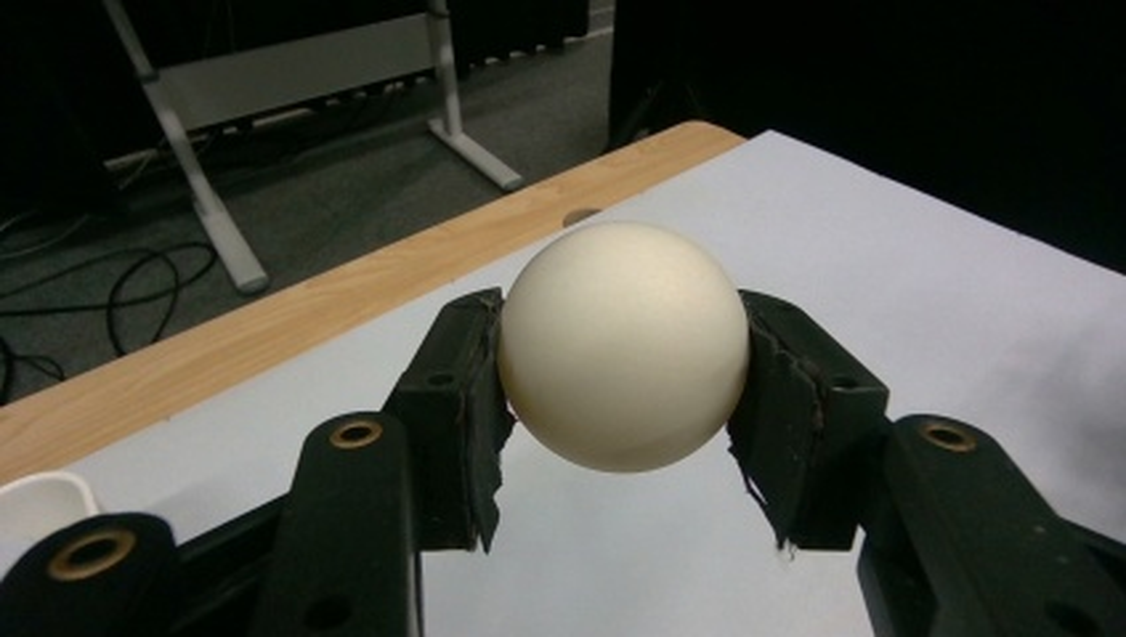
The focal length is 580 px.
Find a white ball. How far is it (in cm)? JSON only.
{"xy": [622, 351], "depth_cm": 8.3}
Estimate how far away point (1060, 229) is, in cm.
75.6
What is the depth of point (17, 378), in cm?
117.3
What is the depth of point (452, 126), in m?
1.806
